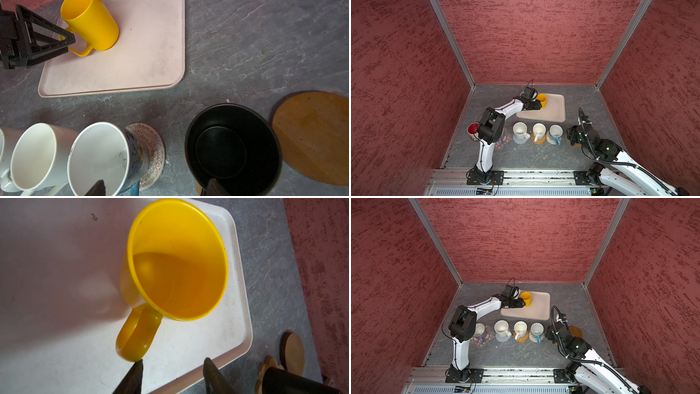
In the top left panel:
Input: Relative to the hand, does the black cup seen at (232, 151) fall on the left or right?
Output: The black cup seen at (232, 151)? right.
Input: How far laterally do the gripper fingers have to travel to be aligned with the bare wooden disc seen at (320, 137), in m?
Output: Best guess: 0.213 metres right.
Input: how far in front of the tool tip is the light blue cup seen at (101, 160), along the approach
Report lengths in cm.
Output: Approx. 9.7 centimetres.
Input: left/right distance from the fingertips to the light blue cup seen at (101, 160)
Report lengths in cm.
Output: Approximately 7.4 centimetres left.
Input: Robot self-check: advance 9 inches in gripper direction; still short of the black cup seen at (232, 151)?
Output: No.
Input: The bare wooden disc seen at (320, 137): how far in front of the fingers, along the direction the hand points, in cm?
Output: Close to 8.5 centimetres.
